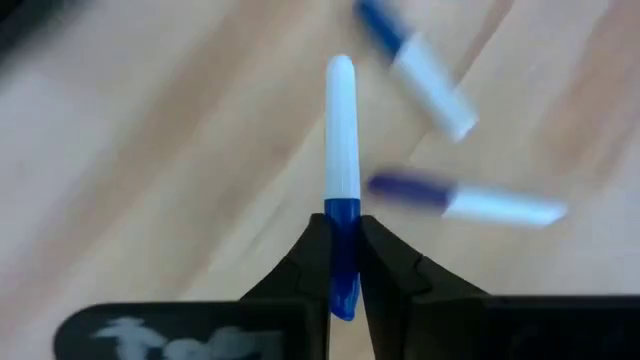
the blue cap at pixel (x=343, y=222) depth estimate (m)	0.100
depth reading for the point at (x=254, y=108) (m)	0.158
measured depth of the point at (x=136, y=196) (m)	0.147
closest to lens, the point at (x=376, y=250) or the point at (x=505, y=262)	point at (x=376, y=250)
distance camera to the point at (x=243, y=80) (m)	0.160
